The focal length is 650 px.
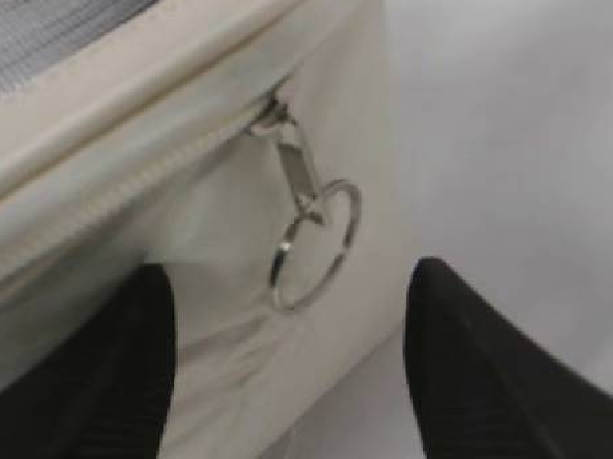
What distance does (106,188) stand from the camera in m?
0.09

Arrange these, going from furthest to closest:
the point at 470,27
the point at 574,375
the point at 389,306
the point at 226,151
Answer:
the point at 470,27
the point at 389,306
the point at 226,151
the point at 574,375

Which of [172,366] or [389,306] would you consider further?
[389,306]

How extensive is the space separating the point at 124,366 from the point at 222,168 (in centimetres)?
3.8

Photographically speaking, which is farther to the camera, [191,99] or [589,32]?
[589,32]

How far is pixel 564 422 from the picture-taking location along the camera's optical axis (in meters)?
0.07

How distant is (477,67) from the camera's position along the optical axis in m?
0.23

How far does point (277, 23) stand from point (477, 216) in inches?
4.93

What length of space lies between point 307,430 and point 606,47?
0.527ft

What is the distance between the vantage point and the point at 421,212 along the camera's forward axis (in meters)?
0.21

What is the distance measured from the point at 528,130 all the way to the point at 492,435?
0.515 feet

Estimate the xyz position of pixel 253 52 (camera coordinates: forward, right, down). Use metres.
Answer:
(0.099, -0.008, -0.027)

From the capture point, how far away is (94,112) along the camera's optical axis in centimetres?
9.0

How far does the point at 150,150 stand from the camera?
0.311 feet

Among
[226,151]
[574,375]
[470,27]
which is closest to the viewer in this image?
[574,375]

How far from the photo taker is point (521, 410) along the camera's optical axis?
0.247 ft

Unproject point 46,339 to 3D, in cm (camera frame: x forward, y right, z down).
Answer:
(10.6, -4.2, 1.7)

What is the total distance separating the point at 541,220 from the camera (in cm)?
20.2

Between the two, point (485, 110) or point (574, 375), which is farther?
point (485, 110)

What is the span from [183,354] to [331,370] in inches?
2.46

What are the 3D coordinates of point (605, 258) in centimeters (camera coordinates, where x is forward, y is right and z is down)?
(19.3, 8.6, 0.8)

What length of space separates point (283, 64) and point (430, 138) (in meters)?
0.13

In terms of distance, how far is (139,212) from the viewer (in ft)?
0.35
